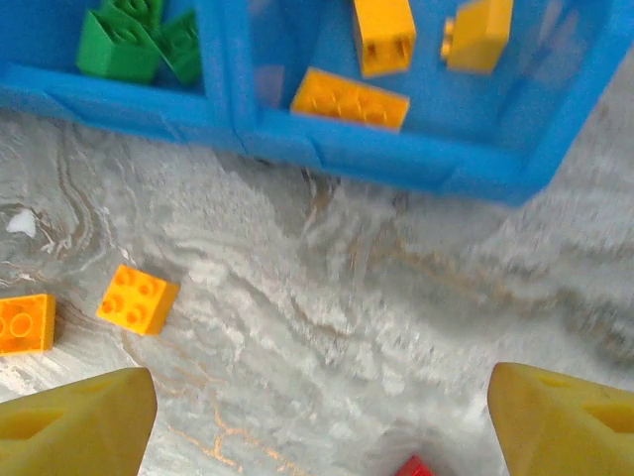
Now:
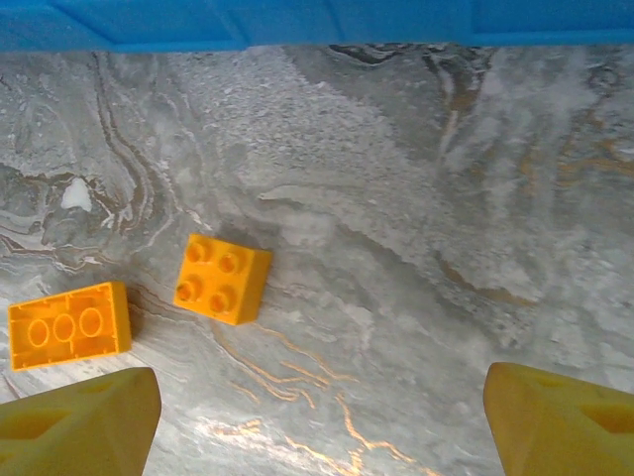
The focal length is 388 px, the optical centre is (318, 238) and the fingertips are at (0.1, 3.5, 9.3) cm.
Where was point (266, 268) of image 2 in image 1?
[173, 296]
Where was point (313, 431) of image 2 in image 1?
[189, 421]
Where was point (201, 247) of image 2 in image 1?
[127, 274]
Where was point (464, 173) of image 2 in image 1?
[316, 247]
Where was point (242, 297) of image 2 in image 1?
[152, 315]
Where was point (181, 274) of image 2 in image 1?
[107, 293]
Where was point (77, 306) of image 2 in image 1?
[10, 311]
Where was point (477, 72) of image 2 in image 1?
[332, 185]
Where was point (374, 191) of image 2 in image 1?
[258, 252]
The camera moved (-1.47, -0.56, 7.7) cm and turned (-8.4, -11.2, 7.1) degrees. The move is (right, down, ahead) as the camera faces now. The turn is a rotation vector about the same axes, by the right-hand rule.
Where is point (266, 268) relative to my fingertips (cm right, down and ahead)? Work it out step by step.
Match in image 1: (173, 296)
Lens distortion: small
Without the rotation = (173, 296) rotated by (8.4, 11.2, -7.1) degrees = (260, 249)
Disparity in y = 249 - 268 = -19 px
Pixels from centre = 249 - 238 = 11 px
Depth = (focal length * move down - pixels from centre * move ahead) / disparity = (388 * (-0.56) - 11 * 7.7) / (-19) = (-217.28 - 84.7) / (-19) = -301.98 / (-19) = 15.9 cm
Right of the camera = (x - centre x) * depth / focal length = (266 - 318) * 15.9 / 388 = -2.1 cm
Down from the camera = (y - centre y) * depth / focal length = (268 - 238) * 15.9 / 388 = 1.2 cm
From the fingertips = (right, down, depth) - fingertips = (-2.1, 1.2, 15.9) - (0.1, 3.5, 9.3) = (-2.2, -2.3, 6.6) cm
Between the fingers? no
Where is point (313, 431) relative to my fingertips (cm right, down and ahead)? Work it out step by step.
Match in image 1: (189, 421)
Lens distortion: small
Without the rotation = (189, 421) rotated by (8.4, 11.2, -7.1) degrees = (291, 359)
Disparity in y = 359 - 431 = -72 px
Pixels from centre = 359 - 238 = 121 px
Depth = (focal length * move down - pixels from centre * move ahead) / disparity = (388 * (-0.56) - 121 * 7.7) / (-72) = (-217.28 - 931.7) / (-72) = -1148.98 / (-72) = 16.0 cm
Right of the camera = (x - centre x) * depth / focal length = (313 - 318) * 16.0 / 388 = -0.2 cm
Down from the camera = (y - centre y) * depth / focal length = (431 - 238) * 16.0 / 388 = 8.0 cm
From the fingertips = (right, down, depth) - fingertips = (-0.2, 8.0, 16.0) - (0.1, 3.5, 9.3) = (-0.3, 4.5, 6.7) cm
Between the fingers? no
